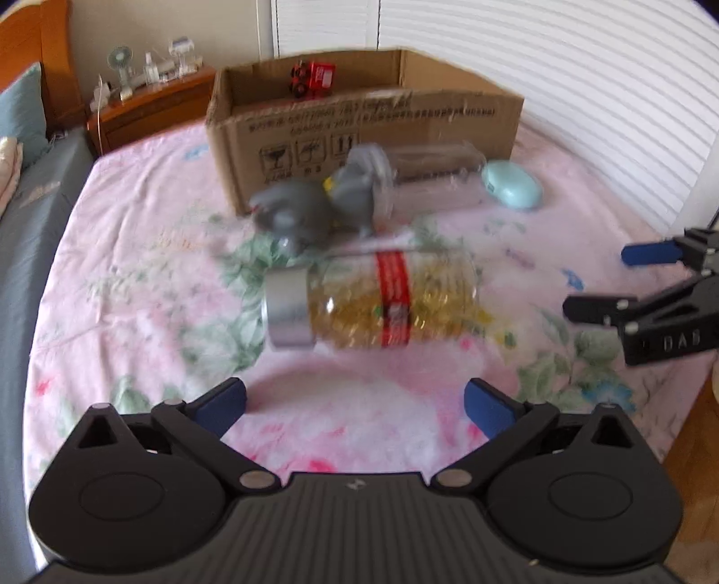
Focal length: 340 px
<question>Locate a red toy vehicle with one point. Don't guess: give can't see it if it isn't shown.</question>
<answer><312, 79></answer>
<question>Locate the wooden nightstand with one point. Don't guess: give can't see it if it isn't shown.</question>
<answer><148, 103></answer>
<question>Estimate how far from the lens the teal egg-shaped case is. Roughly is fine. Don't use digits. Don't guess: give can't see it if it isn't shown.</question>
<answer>two hundred thirty-five millimetres</answer>
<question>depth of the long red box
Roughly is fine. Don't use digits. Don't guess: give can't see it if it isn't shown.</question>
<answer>can't see it</answer>
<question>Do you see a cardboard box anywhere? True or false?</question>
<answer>true</answer>
